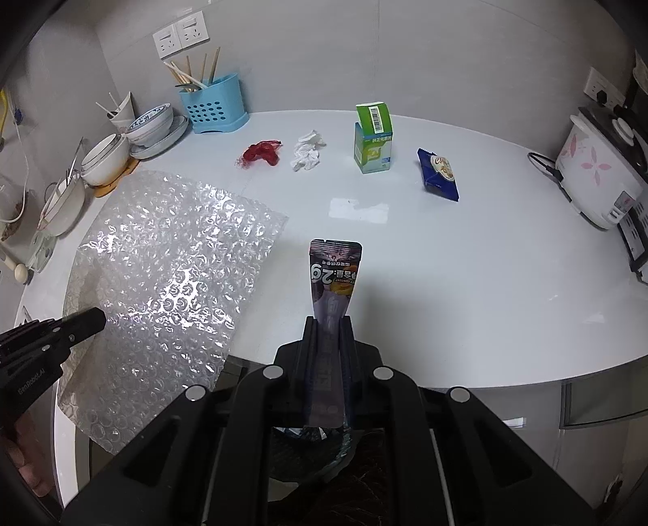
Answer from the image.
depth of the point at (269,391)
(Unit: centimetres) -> 6.7 centimetres
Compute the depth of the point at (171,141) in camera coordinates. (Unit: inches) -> 19.1 inches
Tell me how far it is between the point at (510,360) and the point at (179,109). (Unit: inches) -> 35.8 inches
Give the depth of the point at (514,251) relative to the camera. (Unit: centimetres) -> 29.6 centimetres
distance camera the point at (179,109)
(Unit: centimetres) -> 52.3 centimetres
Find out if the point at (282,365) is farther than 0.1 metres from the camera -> no
